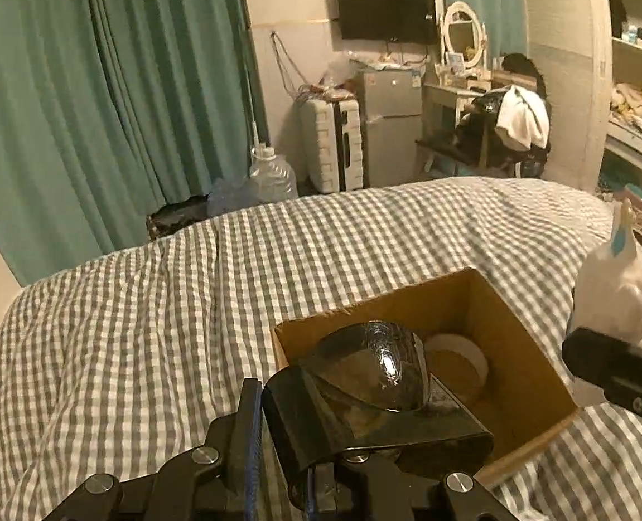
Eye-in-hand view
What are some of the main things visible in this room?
There is a bed with a checked cover, a cardboard box, long curtains, a suitcase, a small fridge, a dressing table with a mirror, and a wall-mounted screen.

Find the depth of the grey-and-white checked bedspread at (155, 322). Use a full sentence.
The distance from the camera to the grey-and-white checked bedspread at (155, 322) comes out to 0.40 meters.

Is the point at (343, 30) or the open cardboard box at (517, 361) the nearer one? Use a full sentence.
The point at (343, 30) and the open cardboard box at (517, 361) differ in depth, and the closer of them is the open cardboard box at (517, 361).

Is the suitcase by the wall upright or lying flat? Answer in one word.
Upright

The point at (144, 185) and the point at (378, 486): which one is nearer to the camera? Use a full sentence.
Weighing the point at (144, 185) against the point at (378, 486) for camera distance, the nearer is the point at (378, 486).

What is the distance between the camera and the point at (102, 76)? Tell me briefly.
The point at (102, 76) sits 1.51 meters from the camera.

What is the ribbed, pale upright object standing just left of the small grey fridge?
It is a hard-shell suitcase.

